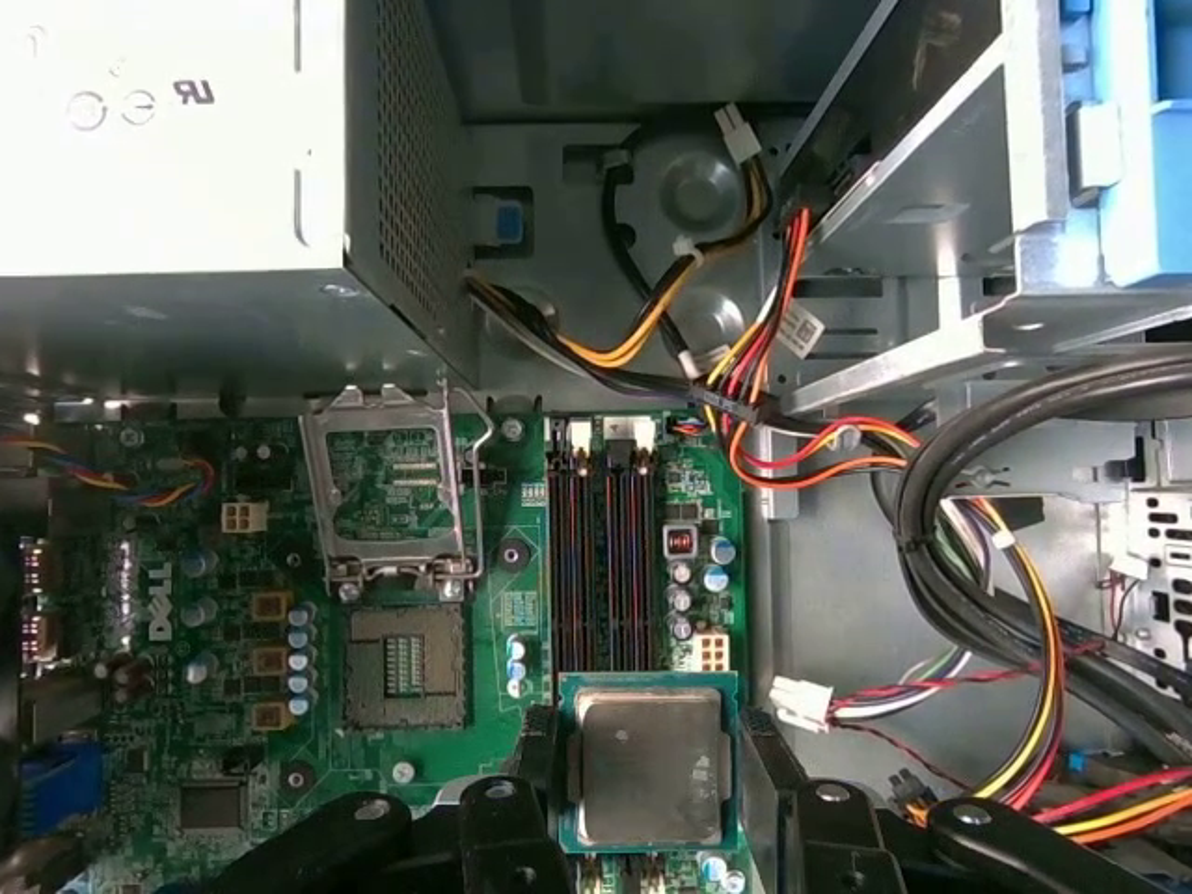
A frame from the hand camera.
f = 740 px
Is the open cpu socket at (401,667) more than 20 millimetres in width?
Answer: Yes
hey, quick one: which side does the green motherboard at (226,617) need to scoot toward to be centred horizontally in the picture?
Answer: Right
